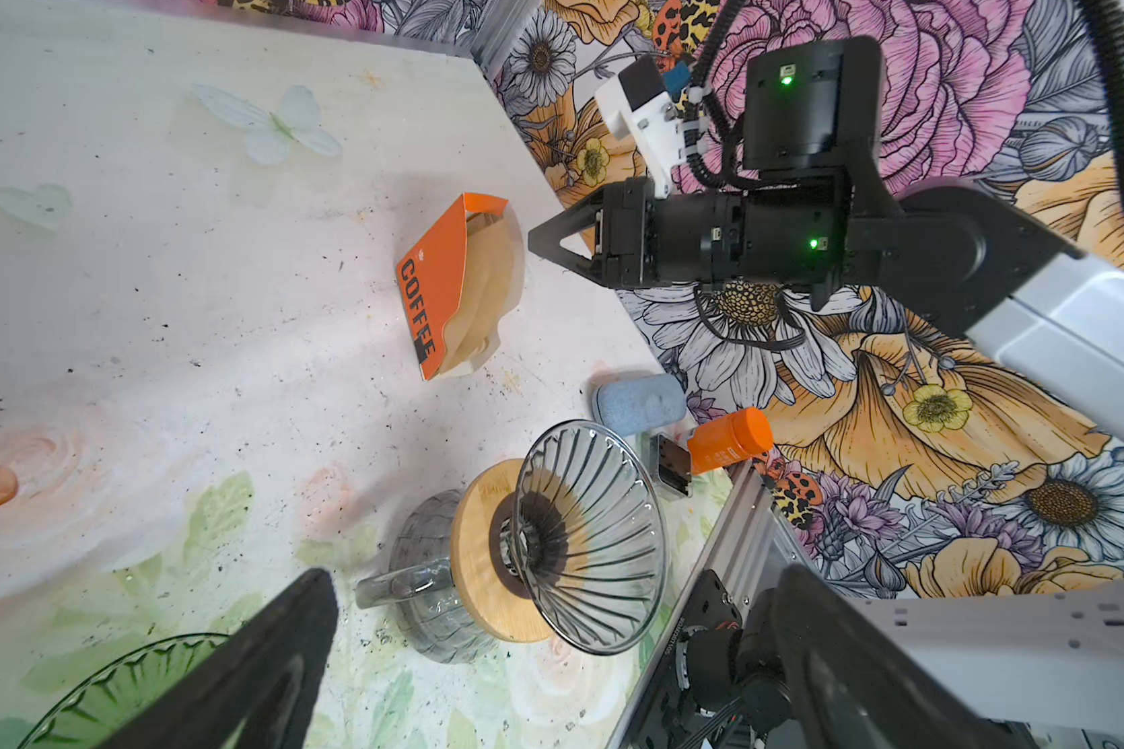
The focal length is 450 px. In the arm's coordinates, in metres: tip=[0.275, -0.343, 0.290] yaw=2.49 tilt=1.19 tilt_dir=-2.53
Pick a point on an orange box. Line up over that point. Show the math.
Orange box: pixel (460, 274)
Going straight down, the gripper lands at: (278, 656)
Gap right in the image ≈ 0.037 m
Gap up in the image ≈ 0.236 m
Image right, in the arm's axes = (cos(yaw), sin(yaw)) = (cos(2.49), sin(2.49)) = (-0.795, 0.606)
Image up, in the arm's axes = (-sin(yaw), cos(yaw)) = (-0.606, -0.795)
Move = gap right × image right + gap up × image up = 0.037 × (-0.795, 0.606) + 0.236 × (-0.606, -0.795) = (-0.172, -0.165) m
New position = tip + move = (0.275, -0.343) + (-0.172, -0.165) = (0.103, -0.508) m
Length of the move = √((-0.172)² + (-0.165)²) = 0.238 m
Lined up before the move (within 0.02 m)? 0.238 ≥ 0.02, so no
